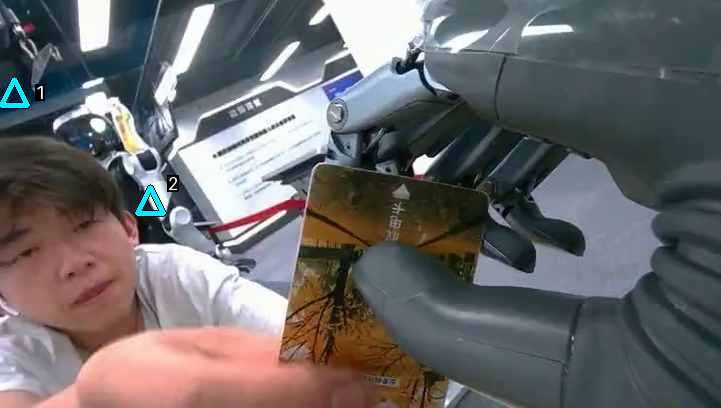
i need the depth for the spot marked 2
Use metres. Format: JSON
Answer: {"result_m": 1.7}
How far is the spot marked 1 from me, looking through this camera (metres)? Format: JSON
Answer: {"result_m": 3.2}
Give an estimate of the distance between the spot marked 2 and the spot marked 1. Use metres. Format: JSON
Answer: {"result_m": 2.5}
